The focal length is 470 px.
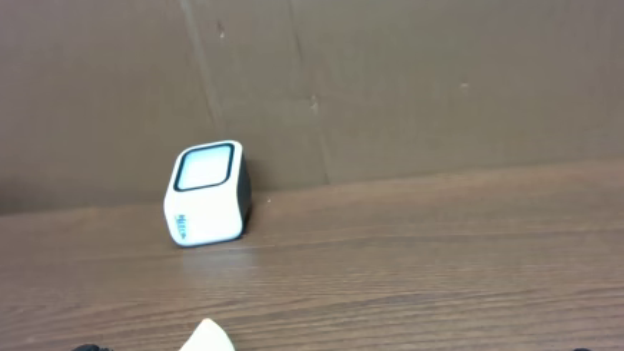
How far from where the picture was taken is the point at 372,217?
54.6cm

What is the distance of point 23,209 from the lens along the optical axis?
2.768ft

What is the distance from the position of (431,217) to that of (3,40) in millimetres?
659

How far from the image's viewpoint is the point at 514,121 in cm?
57.5

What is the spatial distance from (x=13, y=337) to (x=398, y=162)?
48.2cm

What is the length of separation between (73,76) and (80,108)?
0.047 metres

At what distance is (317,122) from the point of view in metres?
0.639

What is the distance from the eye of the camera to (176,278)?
1.673 feet

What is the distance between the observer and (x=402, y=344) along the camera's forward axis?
0.347m

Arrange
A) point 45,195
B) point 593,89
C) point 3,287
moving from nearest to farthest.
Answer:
point 593,89, point 3,287, point 45,195

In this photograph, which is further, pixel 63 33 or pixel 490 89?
pixel 63 33

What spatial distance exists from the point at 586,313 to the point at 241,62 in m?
0.492

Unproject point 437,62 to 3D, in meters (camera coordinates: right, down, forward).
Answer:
(0.155, -0.139, 0.570)

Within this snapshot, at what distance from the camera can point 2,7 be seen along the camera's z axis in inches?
27.01

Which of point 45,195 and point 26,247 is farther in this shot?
point 45,195

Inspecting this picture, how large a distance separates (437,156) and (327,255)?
228 mm

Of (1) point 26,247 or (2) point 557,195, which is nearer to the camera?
(2) point 557,195

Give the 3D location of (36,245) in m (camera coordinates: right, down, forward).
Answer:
(-0.392, 0.101, 0.679)

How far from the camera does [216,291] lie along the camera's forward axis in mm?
468

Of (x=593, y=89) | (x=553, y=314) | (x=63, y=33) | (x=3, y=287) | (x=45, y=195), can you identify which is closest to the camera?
(x=553, y=314)

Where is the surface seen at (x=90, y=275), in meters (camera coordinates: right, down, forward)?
(-0.261, 0.120, 0.560)

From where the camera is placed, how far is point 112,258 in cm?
58.9

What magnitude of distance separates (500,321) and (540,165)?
0.999ft
